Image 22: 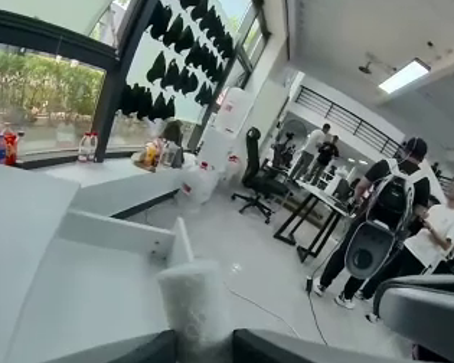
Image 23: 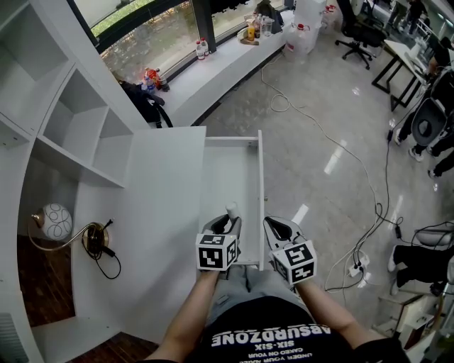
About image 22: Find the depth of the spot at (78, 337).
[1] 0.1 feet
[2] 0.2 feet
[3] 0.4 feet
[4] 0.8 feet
4
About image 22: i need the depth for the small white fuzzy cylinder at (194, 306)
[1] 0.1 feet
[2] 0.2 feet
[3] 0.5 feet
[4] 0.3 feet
4
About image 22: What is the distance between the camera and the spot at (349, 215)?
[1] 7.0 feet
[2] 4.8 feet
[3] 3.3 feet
1
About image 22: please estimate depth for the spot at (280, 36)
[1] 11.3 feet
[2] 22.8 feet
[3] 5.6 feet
1
